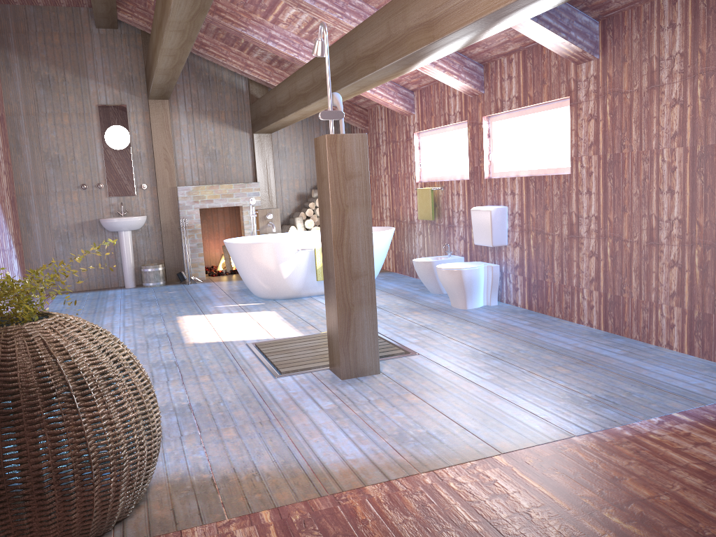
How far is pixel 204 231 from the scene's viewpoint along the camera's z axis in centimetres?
990

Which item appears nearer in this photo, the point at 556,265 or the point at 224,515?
the point at 224,515

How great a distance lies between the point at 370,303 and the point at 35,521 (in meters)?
2.22

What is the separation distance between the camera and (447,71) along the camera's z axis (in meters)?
5.65

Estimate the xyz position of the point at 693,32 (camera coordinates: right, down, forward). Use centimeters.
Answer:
(196, -138, 363)

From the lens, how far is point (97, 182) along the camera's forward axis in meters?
8.20

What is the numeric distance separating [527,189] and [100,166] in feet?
18.7

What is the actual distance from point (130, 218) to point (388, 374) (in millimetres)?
5302

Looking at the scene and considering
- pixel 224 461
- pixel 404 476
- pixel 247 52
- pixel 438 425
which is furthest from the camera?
pixel 247 52

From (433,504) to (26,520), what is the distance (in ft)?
4.47

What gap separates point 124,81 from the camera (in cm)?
818

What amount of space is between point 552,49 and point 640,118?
0.85 m

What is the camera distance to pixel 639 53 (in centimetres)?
402

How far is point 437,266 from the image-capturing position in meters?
5.68

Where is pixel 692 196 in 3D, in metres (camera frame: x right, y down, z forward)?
(2.02, -0.43, 3.74)

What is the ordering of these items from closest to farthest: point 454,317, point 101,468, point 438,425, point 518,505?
1. point 101,468
2. point 518,505
3. point 438,425
4. point 454,317

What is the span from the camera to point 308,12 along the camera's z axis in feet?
17.6

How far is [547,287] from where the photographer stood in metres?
5.17

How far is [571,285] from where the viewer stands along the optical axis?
488 centimetres

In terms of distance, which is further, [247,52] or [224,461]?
[247,52]

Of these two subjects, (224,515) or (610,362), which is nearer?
(224,515)

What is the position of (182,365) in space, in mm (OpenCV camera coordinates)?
(-1230, 677, 4337)

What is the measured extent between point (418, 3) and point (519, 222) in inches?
91.5
